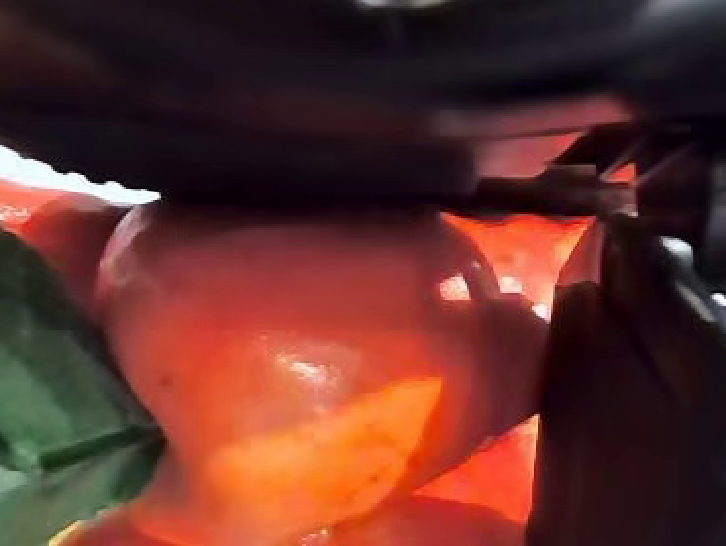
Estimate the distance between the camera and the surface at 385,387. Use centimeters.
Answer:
6.9
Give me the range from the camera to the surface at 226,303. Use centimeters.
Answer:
6.6
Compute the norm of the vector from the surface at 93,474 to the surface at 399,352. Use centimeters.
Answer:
3.6
